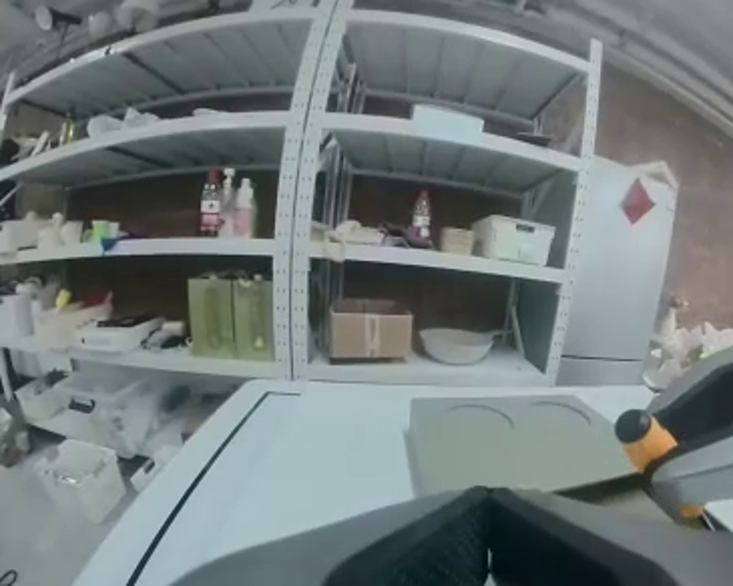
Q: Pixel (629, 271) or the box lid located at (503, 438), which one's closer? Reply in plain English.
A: The box lid located at (503, 438) is in front.
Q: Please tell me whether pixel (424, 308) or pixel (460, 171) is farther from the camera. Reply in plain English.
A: I think pixel (424, 308).
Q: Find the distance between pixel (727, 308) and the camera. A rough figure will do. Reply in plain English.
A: Around 135 centimetres.
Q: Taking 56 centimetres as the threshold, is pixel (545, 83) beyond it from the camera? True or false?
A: true
